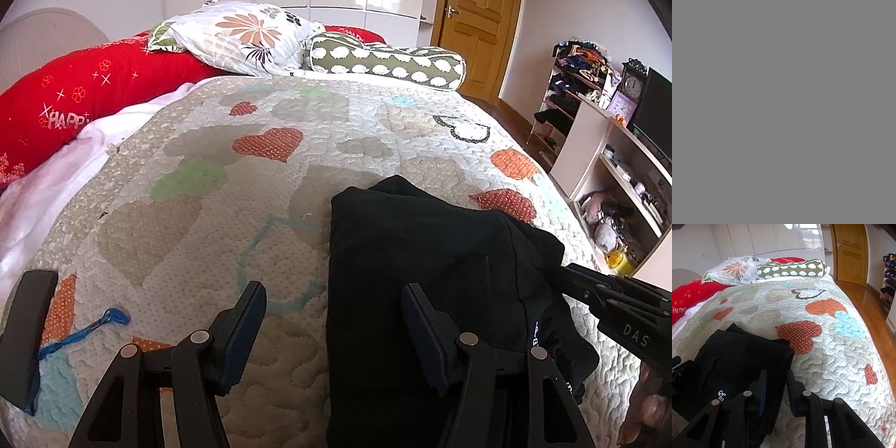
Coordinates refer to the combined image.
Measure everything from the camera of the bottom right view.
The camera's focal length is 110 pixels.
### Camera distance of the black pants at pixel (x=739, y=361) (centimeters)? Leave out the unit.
12.6

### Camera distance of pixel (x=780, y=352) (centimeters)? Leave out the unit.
12.9

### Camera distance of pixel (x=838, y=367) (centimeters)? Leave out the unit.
15.1

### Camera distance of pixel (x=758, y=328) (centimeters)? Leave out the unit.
24.4

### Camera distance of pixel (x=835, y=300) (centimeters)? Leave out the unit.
28.2

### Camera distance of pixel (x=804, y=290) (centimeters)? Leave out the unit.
36.1

